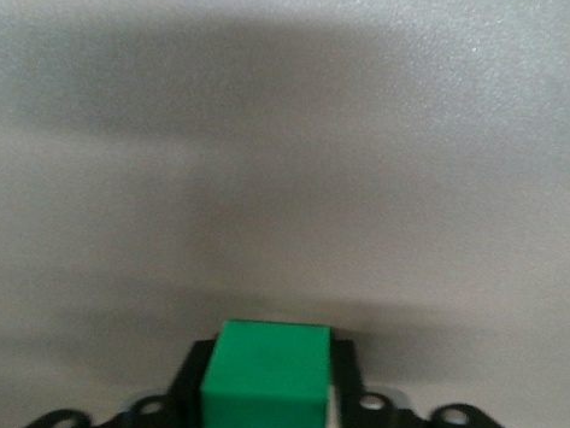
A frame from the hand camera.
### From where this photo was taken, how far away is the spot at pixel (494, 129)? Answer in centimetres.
13 centimetres from the camera.

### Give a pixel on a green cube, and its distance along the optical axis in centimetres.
(265, 392), 13 centimetres

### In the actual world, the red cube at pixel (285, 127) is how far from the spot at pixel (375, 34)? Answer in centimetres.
I can't spot any red cube.

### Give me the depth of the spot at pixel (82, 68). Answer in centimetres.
It's roughly 14 centimetres from the lens.

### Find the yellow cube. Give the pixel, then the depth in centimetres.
I can't spot any yellow cube.

